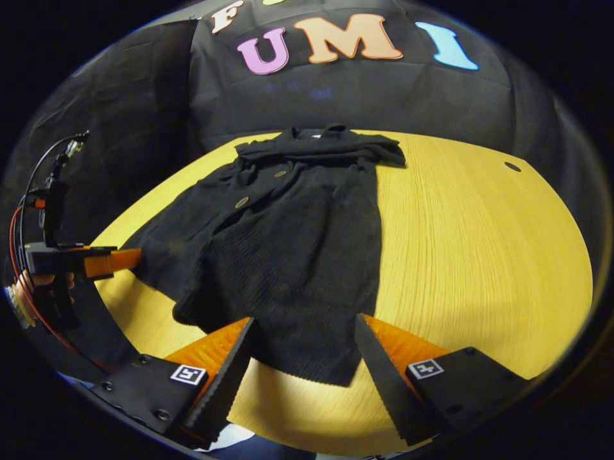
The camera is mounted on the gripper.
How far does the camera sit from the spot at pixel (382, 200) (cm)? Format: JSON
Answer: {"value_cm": 26.6}
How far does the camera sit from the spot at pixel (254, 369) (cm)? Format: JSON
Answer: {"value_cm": 12.0}
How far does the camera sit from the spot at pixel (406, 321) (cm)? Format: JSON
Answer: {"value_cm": 13.8}
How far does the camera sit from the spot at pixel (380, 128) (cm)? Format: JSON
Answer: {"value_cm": 67.9}
